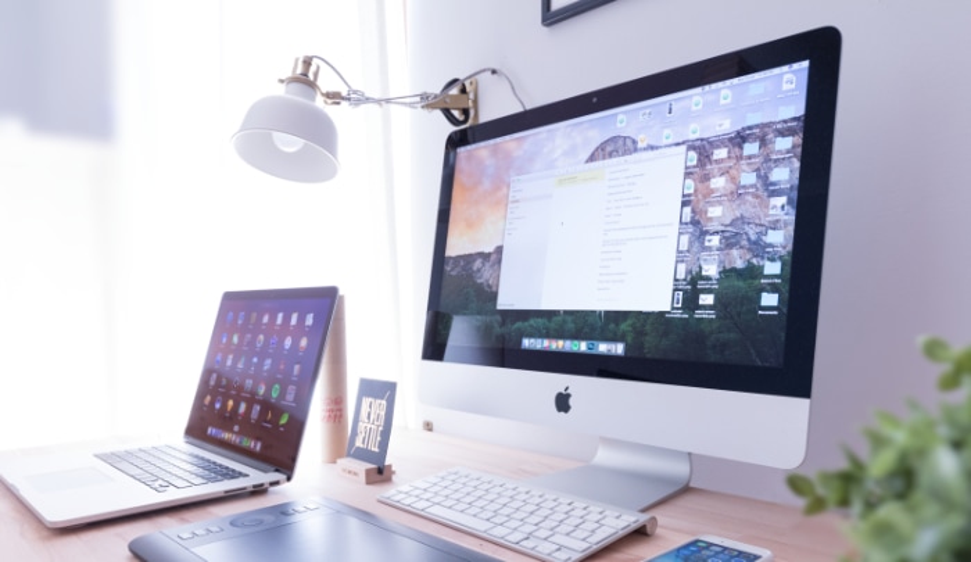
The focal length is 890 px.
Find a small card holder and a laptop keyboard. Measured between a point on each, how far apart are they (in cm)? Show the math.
Small card holder: pixel (371, 433), depth: about 114.2 cm
Laptop keyboard: pixel (168, 466), depth: about 112.5 cm
Gap in the image plane: about 25.5 cm
Depth gap = 114.2 - 112.5 = 1.7 cm
Total distance = sqrt(gap in the image plane^2 + depth gap^2) = sqrt(25.5^2 + 1.7^2) = 25.6 cm
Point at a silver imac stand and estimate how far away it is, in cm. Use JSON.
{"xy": [624, 475], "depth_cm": 106.2}
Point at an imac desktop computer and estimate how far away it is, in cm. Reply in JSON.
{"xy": [642, 265], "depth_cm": 99.0}
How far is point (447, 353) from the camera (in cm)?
120.5
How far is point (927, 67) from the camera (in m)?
0.959
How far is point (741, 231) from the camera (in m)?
0.921
